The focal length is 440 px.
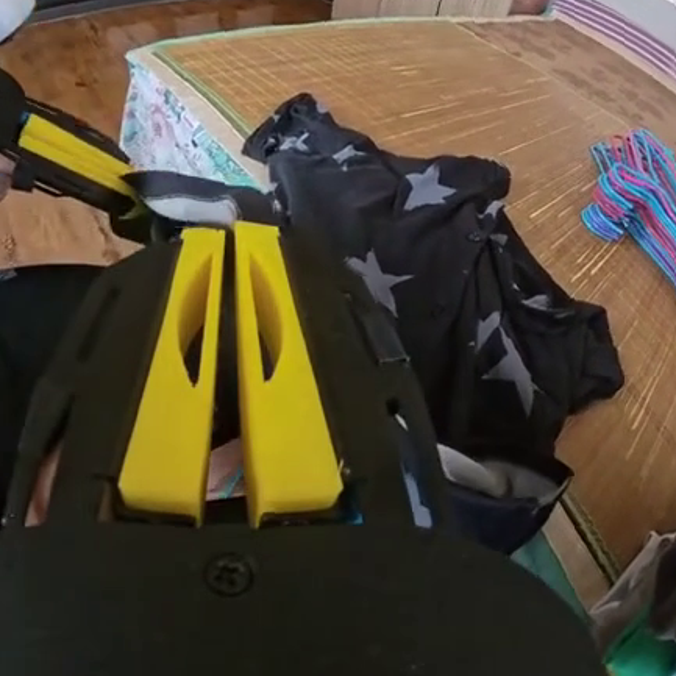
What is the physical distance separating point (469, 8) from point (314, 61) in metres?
2.21

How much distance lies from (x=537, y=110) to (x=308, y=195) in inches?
44.28

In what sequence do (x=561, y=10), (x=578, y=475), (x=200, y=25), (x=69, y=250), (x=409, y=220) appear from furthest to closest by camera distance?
(x=200, y=25), (x=561, y=10), (x=69, y=250), (x=409, y=220), (x=578, y=475)

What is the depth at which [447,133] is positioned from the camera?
1126 millimetres

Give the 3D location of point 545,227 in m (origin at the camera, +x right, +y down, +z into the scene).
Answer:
(0.504, -0.237, 0.987)

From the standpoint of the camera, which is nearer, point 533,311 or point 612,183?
point 533,311

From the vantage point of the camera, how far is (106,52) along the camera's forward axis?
8.872 feet

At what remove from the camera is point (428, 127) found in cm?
112.3

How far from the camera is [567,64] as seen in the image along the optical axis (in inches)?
74.52

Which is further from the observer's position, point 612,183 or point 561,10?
point 561,10

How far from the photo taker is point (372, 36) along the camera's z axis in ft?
4.86

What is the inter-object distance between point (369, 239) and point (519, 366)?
13.07 inches

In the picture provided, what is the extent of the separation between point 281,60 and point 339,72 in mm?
192

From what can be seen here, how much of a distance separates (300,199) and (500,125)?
2.720ft

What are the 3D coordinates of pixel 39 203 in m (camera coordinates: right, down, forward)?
(-1.464, -0.622, 1.753)

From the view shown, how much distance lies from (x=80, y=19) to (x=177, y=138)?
3.81 meters

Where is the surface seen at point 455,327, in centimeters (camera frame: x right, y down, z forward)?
(18.4, -1.3, 69.1)

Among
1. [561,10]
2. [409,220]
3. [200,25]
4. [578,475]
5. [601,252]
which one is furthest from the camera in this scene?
[200,25]

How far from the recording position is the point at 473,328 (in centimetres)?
68.2

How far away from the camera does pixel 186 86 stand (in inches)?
39.46

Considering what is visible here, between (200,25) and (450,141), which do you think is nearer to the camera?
(450,141)

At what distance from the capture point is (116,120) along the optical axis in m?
2.17

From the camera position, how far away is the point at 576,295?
88.2cm
